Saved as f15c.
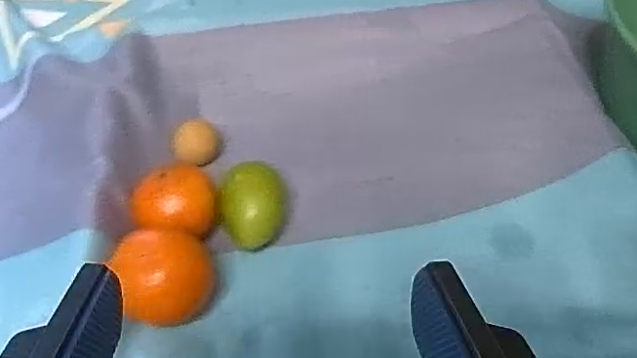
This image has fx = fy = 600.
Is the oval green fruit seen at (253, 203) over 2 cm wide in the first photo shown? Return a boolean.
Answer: true
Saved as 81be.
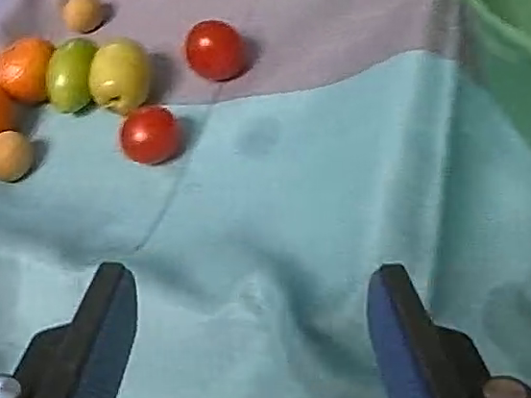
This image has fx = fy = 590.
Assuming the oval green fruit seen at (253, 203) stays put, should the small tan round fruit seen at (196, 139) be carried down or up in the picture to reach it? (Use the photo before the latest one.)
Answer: down
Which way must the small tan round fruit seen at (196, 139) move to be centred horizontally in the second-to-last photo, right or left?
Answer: right
